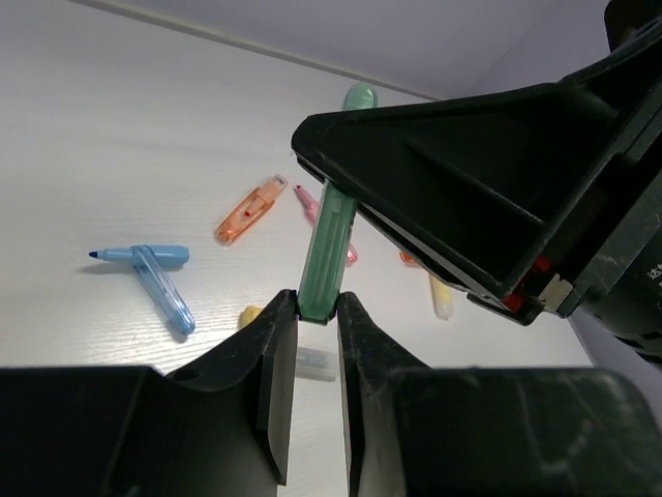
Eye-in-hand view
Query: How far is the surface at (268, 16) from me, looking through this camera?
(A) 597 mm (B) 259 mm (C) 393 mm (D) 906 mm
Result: (A)
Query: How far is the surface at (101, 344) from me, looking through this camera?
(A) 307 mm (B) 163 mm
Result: (A)
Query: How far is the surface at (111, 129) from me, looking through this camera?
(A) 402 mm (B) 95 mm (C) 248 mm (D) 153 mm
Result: (A)
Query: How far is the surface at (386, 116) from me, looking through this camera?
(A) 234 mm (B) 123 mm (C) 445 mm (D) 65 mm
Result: (B)
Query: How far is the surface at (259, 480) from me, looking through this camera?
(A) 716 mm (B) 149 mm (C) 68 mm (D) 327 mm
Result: (C)
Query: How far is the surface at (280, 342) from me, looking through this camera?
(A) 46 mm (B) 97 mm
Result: (B)
